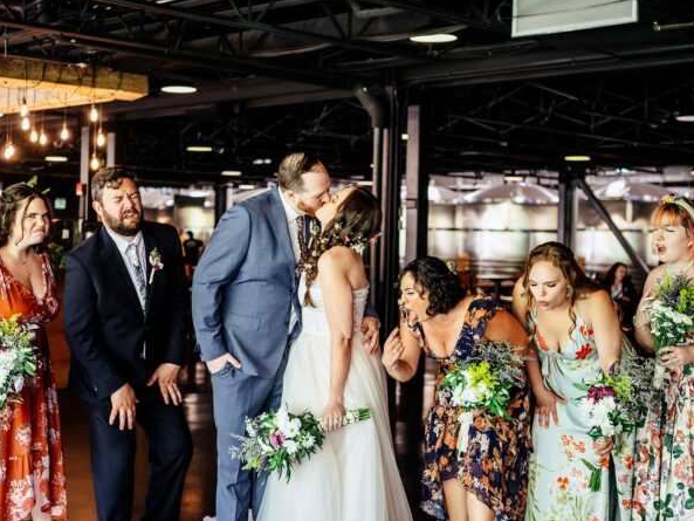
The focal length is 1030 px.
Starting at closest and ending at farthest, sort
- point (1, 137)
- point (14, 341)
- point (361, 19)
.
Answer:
point (14, 341)
point (361, 19)
point (1, 137)

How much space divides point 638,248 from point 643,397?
97.5ft

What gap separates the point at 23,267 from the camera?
159 inches

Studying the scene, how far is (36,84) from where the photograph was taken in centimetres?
1211

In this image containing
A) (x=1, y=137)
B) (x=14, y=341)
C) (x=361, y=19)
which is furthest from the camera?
(x=1, y=137)

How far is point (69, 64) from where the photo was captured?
40.0 ft

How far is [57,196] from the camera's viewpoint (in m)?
30.5

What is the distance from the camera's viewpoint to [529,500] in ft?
14.0

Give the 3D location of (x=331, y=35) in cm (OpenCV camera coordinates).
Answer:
(-14, -203, 936)

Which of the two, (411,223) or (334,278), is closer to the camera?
(334,278)

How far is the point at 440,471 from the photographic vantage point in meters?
4.30

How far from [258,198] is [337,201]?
37 centimetres

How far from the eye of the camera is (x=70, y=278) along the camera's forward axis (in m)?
4.00

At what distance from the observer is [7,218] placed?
13.0 feet

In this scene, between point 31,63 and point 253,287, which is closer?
point 253,287

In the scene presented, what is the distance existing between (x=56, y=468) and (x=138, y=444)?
10.9 feet

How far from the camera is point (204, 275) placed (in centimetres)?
422

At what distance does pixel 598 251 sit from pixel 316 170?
30176 mm

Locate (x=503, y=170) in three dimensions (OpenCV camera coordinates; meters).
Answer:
(4.35, -2.50, 29.01)

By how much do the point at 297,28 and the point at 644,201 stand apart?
24964mm

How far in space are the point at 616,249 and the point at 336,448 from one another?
99.0 feet

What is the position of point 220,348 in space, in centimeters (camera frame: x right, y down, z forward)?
(-52, 36, 421)
